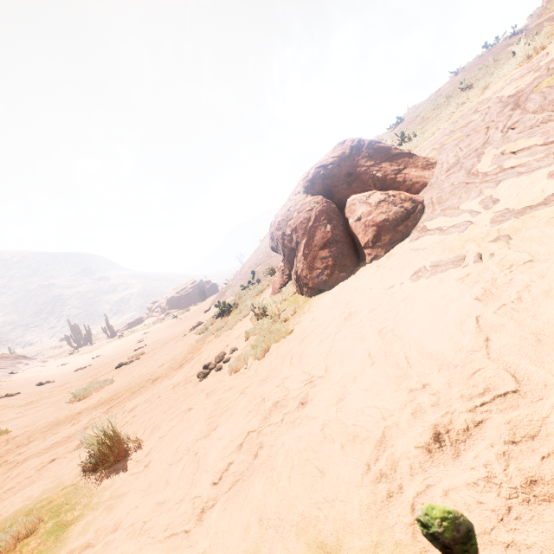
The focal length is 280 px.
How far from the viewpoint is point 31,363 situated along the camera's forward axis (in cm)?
2008

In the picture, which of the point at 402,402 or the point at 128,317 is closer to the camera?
the point at 402,402

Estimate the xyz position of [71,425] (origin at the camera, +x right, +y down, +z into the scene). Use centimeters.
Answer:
(-358, 259, 483)

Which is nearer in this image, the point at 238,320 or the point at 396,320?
the point at 396,320

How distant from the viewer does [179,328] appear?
1498 centimetres

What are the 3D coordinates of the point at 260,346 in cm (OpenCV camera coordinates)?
(-25, 102, 404)

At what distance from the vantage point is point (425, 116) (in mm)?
11398

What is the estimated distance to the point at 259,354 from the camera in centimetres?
382

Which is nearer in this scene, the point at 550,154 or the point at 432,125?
the point at 550,154

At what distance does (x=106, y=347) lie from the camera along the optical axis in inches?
915

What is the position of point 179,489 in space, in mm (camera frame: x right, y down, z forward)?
(-726, 1584, 2064)

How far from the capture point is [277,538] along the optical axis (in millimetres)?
1363

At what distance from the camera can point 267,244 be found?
12891 millimetres

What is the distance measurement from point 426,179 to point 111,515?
631 cm

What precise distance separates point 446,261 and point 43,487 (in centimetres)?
501

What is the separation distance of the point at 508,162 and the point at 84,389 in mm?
9725

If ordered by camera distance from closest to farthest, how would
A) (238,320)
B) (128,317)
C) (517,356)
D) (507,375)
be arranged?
(507,375) < (517,356) < (238,320) < (128,317)

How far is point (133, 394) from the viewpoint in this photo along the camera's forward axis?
17.6ft

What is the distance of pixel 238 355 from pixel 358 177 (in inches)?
166

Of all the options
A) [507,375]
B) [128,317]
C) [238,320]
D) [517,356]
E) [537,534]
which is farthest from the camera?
[128,317]

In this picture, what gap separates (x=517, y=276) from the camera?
2246 mm

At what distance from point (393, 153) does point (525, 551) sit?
6197 mm

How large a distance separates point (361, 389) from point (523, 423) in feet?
3.20
